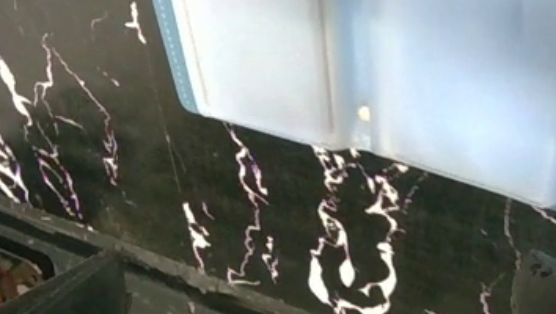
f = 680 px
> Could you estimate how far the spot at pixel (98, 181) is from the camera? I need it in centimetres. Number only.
34.0
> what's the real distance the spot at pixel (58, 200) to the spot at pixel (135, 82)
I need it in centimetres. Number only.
12.3
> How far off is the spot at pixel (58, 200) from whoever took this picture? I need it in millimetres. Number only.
373
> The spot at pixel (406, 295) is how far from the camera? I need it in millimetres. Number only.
265
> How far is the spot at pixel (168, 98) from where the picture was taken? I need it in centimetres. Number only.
27.4
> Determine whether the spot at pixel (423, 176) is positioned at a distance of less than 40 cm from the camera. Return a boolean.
true
